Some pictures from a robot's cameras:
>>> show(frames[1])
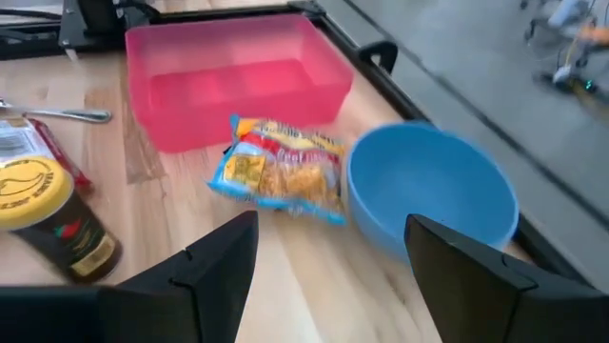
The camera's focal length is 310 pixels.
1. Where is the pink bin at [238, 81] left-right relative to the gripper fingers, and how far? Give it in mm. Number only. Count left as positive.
+112
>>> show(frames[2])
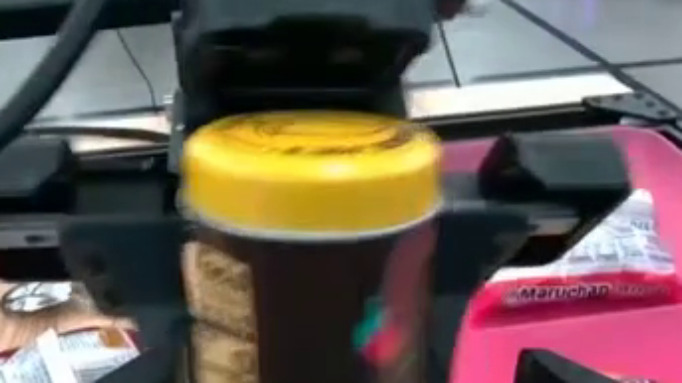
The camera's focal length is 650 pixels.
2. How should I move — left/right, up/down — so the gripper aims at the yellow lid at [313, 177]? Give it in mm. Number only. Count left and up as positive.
+8, +32
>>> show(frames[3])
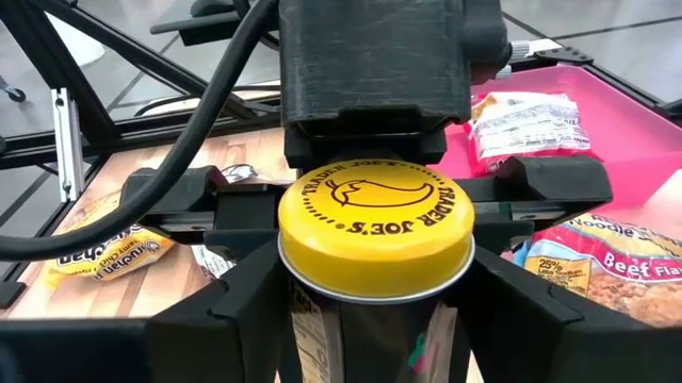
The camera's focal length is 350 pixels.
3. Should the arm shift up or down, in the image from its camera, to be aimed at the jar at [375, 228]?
up
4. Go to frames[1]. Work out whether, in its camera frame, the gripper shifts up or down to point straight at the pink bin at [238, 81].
up
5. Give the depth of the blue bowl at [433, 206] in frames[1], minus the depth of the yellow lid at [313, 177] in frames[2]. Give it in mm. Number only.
226
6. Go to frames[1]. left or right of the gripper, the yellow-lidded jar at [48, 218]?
left
